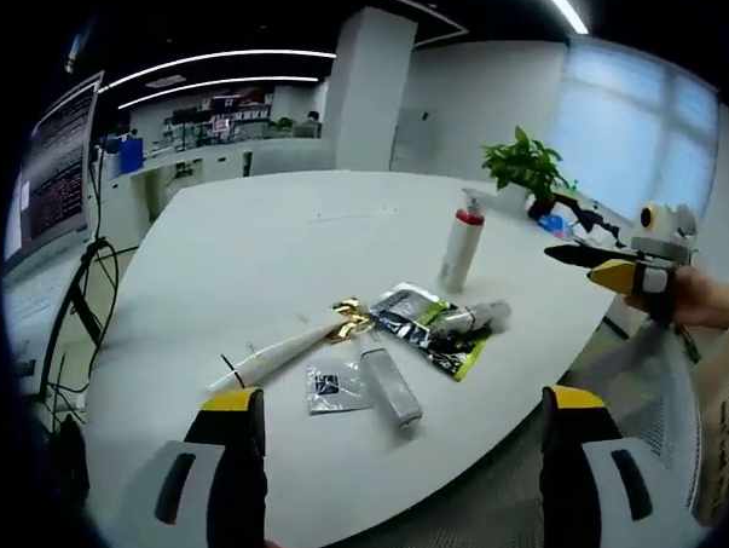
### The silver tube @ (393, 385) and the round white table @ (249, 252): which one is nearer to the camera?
silver tube

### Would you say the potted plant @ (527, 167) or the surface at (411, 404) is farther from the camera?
potted plant @ (527, 167)

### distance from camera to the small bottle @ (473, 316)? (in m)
0.301

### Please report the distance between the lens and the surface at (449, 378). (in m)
0.258

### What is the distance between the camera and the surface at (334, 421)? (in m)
0.209

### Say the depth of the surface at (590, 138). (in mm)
1282

